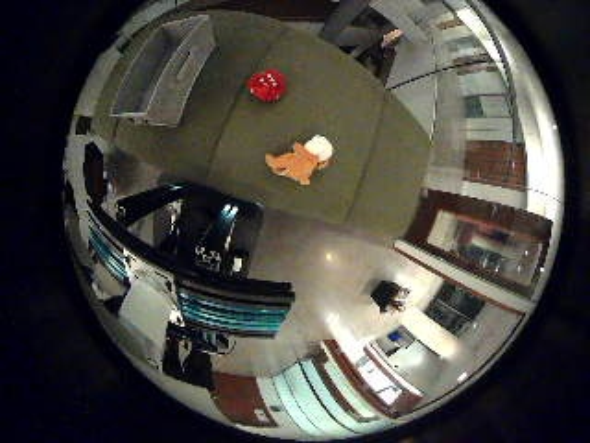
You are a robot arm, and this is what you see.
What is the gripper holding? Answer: The gripper isn't holding anything.
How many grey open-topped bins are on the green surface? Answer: One
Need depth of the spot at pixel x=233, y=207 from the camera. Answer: approximately 0.474 metres
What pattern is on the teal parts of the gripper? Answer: Stripes running along them
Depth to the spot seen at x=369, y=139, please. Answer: approximately 0.573 metres
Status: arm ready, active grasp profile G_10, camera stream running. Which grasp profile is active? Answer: G_10
